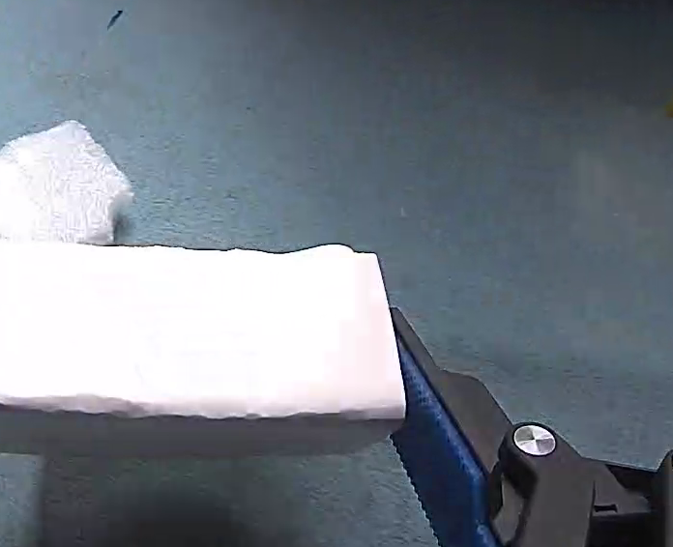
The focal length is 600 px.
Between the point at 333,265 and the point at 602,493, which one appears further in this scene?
the point at 333,265

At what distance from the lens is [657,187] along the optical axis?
235 mm

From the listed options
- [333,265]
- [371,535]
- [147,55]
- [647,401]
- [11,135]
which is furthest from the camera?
[147,55]

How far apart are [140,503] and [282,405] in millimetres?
64

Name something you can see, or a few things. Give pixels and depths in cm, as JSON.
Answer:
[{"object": "white box", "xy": [170, 345], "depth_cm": 9.8}, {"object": "loose white tissue", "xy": [20, 205], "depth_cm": 16.6}]

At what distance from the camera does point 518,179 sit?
222 millimetres

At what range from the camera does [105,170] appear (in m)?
0.19

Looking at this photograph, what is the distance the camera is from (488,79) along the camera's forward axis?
25.9cm

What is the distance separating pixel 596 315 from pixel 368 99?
123 millimetres

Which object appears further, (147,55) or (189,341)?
(147,55)

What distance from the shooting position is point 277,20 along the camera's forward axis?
26.1cm

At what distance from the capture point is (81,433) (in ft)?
0.32

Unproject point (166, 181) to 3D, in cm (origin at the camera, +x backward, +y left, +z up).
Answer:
(-19.4, 5.7, 3.1)

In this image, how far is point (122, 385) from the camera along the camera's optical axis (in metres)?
0.09

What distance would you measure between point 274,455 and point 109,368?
40 mm

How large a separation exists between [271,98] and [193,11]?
7.5 cm

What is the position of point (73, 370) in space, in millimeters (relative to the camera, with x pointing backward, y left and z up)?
(-91, 42, -17)

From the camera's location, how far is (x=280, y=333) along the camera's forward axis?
103 mm
